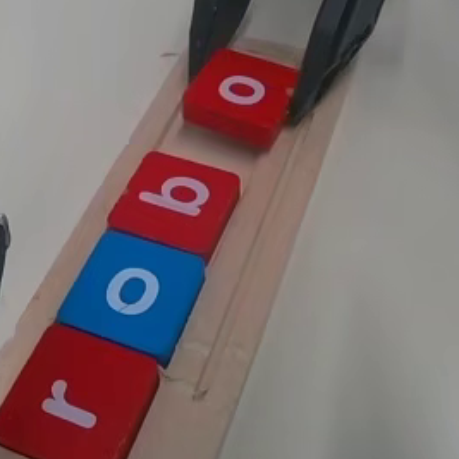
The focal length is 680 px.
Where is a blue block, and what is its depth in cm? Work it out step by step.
Location: (133, 296)
Opposite edges: (82, 269), (188, 314)
Size in pixels = √((188 − 82)² + (314 − 269)²) = 115 px
Actual size ≈ 3.1 cm
Distance = focal length × actual size / size in pixels = 680 × 3.1 / 115 = 18.3 cm
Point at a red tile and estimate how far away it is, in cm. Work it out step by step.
Location: (177, 201)
Opposite edges: (128, 185), (227, 219)
Size in pixels = √((227 − 128)² + (219 − 185)²) = 105 px
Actual size ≈ 3.1 cm
Distance = focal length × actual size / size in pixels = 680 × 3.1 / 105 = 20.1 cm
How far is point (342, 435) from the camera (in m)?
0.158
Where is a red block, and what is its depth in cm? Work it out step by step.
Location: (71, 413)
Opposite edges: (17, 376), (137, 428)
Size in pixels = √((137 − 17)² + (428 − 376)²) = 131 px
Actual size ≈ 3.2 cm
Distance = focal length × actual size / size in pixels = 680 × 3.2 / 131 = 16.6 cm
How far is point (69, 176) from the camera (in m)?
0.216
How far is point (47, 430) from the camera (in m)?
0.152
